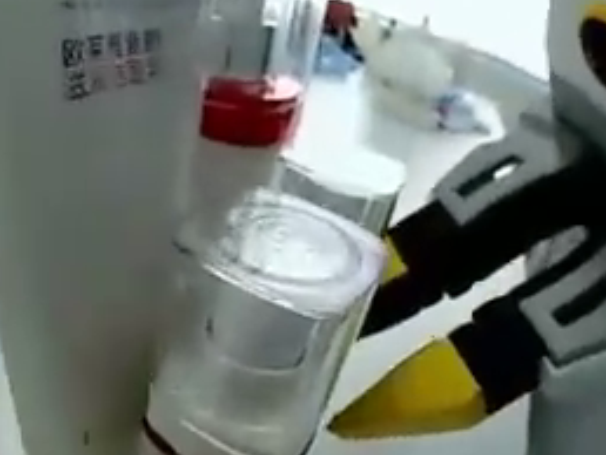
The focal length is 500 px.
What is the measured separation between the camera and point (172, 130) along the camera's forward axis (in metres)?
0.085

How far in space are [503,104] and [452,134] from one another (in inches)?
53.51

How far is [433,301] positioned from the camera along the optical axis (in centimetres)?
17.2

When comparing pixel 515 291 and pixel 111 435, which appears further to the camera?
pixel 515 291

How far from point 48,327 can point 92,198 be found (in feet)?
0.082

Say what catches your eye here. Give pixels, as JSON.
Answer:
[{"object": "small clear-capped white bottle", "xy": [233, 381]}]

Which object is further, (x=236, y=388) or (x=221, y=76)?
(x=221, y=76)

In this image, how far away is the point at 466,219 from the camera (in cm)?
15.9

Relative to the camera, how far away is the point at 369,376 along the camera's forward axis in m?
0.234

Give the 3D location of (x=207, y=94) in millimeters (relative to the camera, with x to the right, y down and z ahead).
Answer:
(-19, -30, 107)

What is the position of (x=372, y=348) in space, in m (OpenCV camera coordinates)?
(0.037, 0.061, 0.254)

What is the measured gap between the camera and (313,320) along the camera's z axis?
66mm

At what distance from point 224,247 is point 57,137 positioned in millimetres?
28

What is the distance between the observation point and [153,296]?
9.3 centimetres

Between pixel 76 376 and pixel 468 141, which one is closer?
pixel 76 376

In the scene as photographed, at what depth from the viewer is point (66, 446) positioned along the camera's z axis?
9.3 centimetres

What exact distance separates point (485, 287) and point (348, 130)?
1.106ft

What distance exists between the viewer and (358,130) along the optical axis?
654 mm
